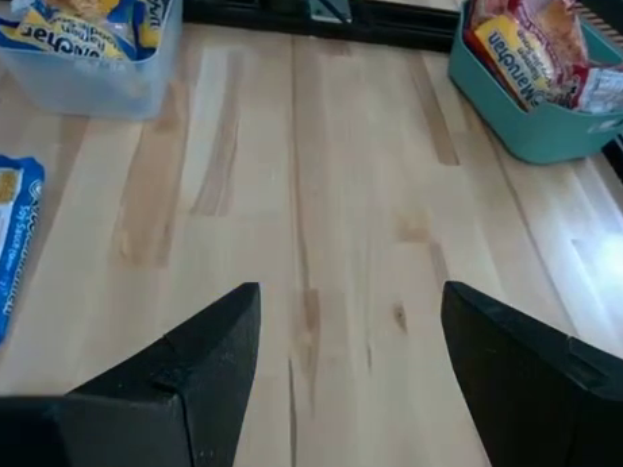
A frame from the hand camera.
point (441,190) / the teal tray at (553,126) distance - 121 mm
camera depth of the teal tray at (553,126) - 404 mm
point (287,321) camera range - 311 mm
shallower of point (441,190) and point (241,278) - point (241,278)
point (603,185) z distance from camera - 448 mm
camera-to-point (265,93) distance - 452 mm
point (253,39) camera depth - 508 mm
